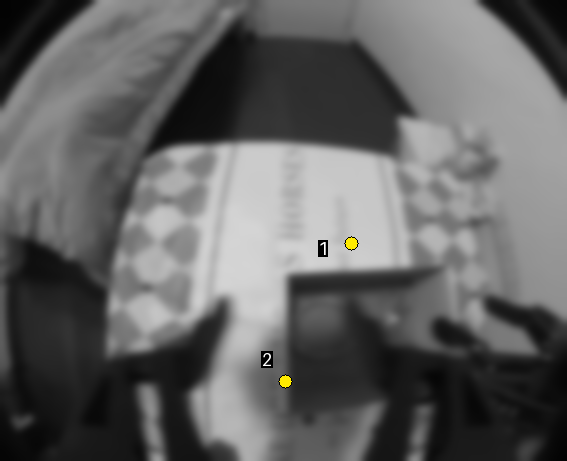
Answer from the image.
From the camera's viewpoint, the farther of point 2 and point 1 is point 1.
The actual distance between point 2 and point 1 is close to 177 millimetres.
